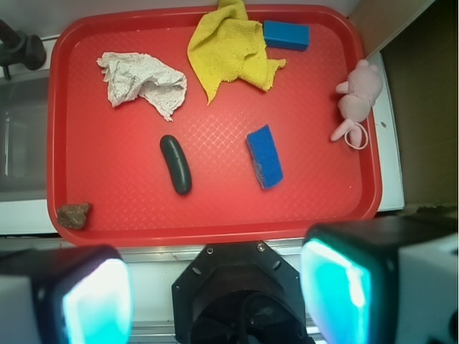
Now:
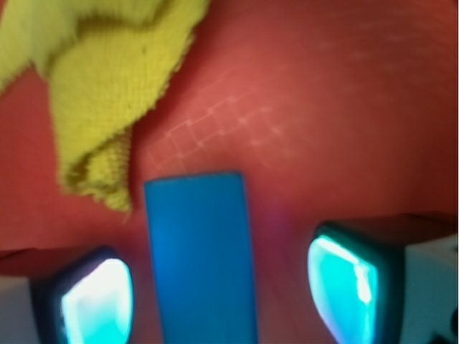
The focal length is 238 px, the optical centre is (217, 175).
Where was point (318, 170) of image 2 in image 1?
[302, 90]
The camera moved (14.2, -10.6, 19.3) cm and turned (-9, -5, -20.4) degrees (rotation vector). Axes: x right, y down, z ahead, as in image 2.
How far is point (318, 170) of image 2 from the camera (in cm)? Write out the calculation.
Same point in image 1: (302, 90)
Lens distortion: small
Without the rotation = (302, 90) rotated by (9, 5, 20.4) degrees = (366, 85)
Disparity in y = 85 - 170 = -85 px
Pixels from centre = 85 - 175 = -90 px
Depth = (focal length · move down - pixels from centre · move ahead) / disparity = (238 · (-10.6) - (-90) · 19.3) / (-85) = (-2522.8 - (-1737)) / (-85) = -785.8 / (-85) = 9.2 cm
